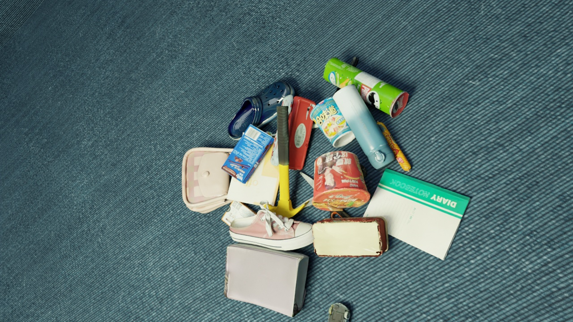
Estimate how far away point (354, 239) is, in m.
0.929
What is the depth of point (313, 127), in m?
1.183
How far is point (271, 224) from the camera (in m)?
1.006
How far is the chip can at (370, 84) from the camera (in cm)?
107.8
